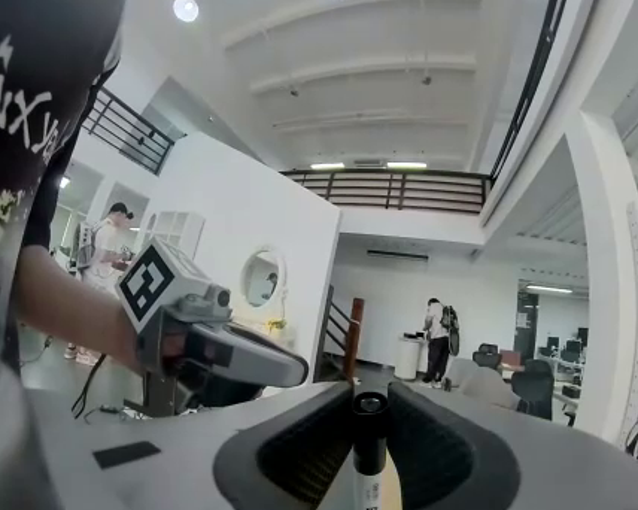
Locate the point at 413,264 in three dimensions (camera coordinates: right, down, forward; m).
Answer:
(1.939, 0.182, 4.342)

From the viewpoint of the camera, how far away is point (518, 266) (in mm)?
3395

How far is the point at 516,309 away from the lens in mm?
3186

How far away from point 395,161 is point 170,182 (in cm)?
635.1

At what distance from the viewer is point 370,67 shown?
4.26 m

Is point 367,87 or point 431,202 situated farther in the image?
point 367,87

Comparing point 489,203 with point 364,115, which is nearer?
point 489,203

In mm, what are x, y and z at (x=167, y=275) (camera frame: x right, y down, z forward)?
(-130, 15, 184)

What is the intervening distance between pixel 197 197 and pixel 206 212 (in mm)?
437

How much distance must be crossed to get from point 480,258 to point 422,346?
83.09 inches

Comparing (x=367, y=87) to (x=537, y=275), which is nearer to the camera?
(x=537, y=275)

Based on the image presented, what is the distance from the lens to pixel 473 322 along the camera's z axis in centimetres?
349.9

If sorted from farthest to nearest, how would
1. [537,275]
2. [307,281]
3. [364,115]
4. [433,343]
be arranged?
[364,115] → [537,275] → [433,343] → [307,281]

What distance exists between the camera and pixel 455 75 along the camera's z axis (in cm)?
359.8

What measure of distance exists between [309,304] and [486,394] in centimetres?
167.5

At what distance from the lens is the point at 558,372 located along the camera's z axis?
3.04 meters

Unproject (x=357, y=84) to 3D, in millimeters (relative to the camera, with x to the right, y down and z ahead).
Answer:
(731, -4207, 4837)

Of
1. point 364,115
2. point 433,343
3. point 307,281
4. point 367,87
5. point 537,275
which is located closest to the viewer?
point 307,281

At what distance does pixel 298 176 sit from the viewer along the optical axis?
4853 millimetres

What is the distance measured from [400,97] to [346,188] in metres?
3.03

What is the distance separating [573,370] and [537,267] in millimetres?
2905

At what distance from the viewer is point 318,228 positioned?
7.487ft

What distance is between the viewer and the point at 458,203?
10.679 feet
